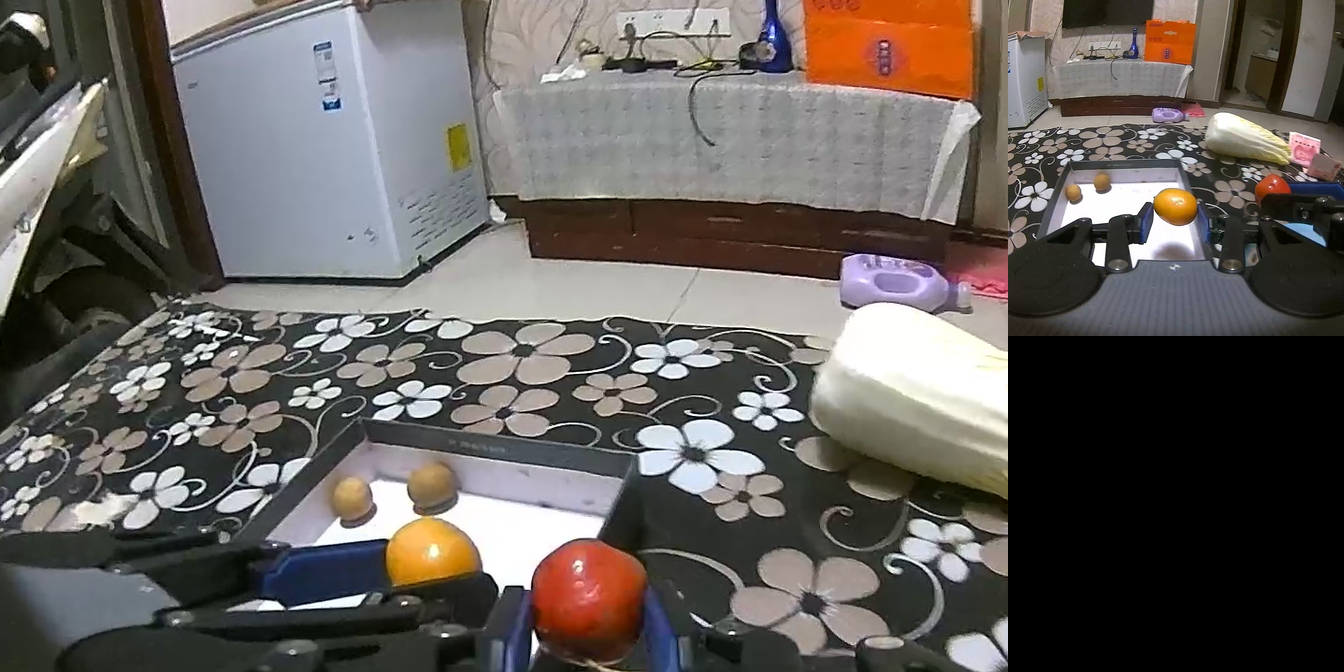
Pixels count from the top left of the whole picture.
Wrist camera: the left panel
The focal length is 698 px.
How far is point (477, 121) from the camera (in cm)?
217.3
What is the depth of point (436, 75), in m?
1.86
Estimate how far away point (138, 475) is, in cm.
44.4
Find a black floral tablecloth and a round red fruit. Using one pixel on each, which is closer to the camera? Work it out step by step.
Black floral tablecloth: at (816, 605), depth: about 29.9 cm
Round red fruit: at (589, 611), depth: about 13.1 cm
Compare the depths: 13.1 < 29.9
Answer: round red fruit
